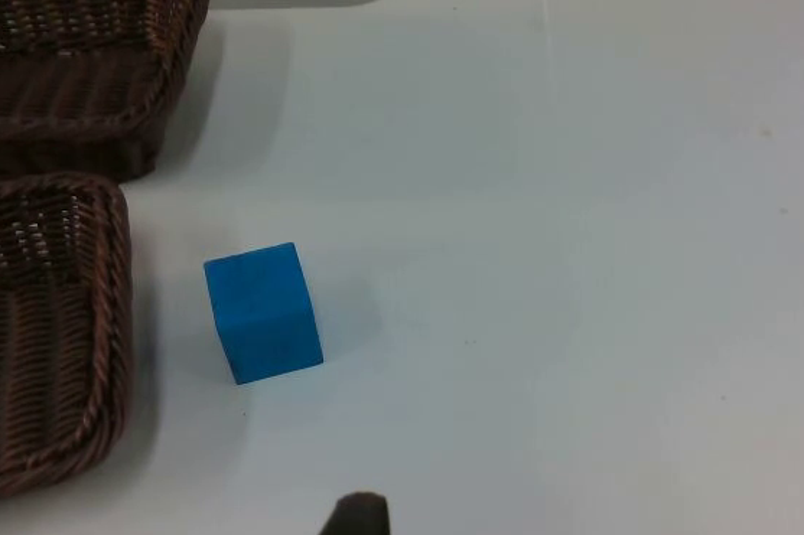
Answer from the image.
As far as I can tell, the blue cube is 17.4 inches from the camera.
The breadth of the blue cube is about 1.9 inches.
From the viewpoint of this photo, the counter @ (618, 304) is 19.7 inches away.
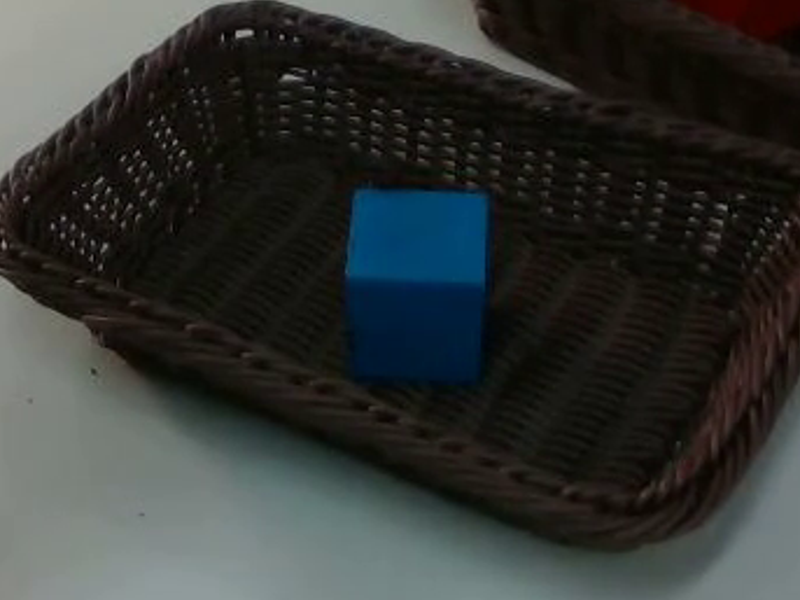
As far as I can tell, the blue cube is 19.3 inches from the camera.
